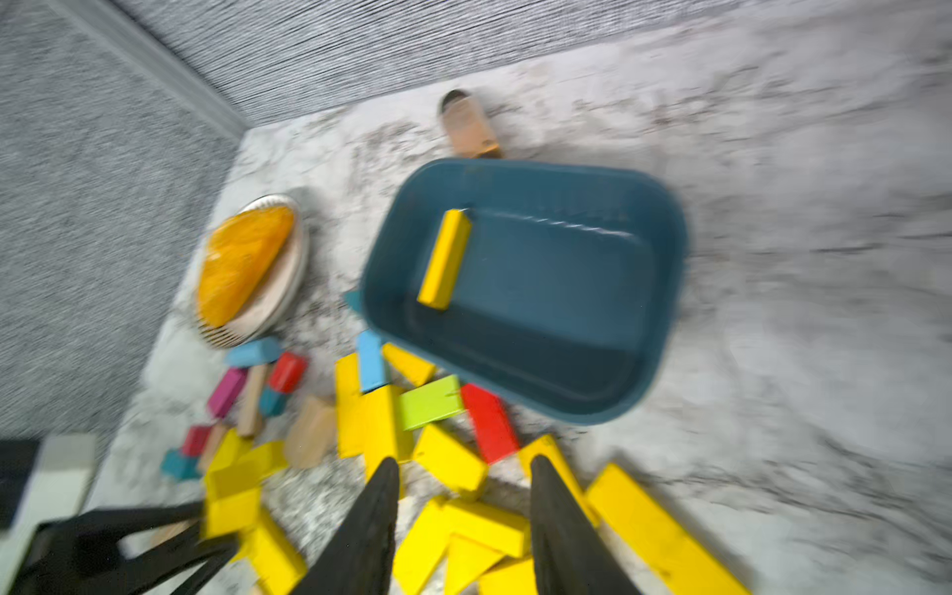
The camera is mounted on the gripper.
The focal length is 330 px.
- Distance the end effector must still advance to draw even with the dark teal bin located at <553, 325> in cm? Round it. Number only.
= 18
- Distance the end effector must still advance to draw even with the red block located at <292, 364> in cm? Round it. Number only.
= 24
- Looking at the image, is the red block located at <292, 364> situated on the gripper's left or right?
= left
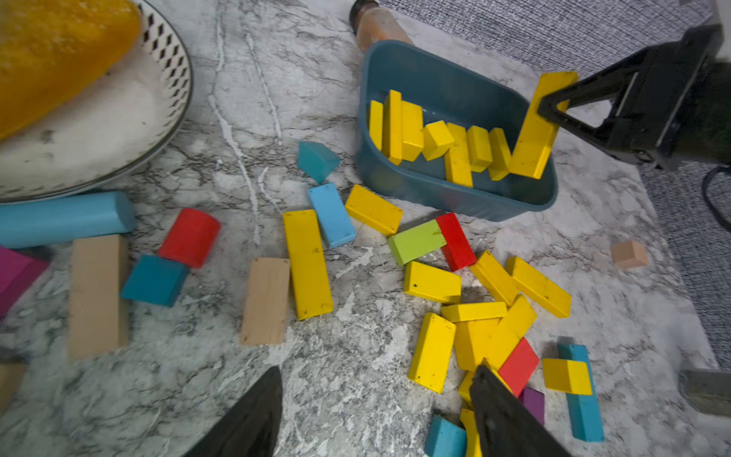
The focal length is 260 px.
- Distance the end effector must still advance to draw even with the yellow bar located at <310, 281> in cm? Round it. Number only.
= 11
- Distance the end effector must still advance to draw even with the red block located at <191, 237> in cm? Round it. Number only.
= 10
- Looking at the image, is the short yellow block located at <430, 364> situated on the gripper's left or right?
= right
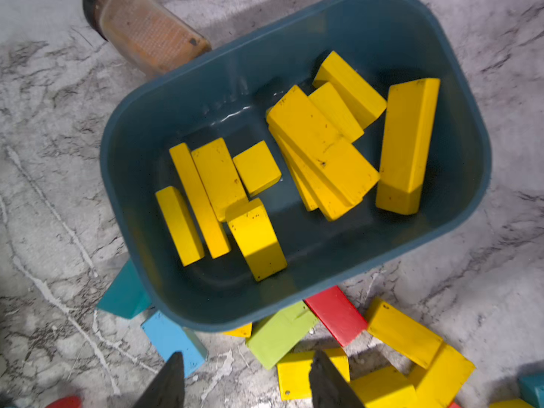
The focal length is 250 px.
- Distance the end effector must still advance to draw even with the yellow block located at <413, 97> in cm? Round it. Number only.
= 13
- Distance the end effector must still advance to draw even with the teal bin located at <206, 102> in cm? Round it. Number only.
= 16
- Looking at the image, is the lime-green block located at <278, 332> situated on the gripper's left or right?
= right
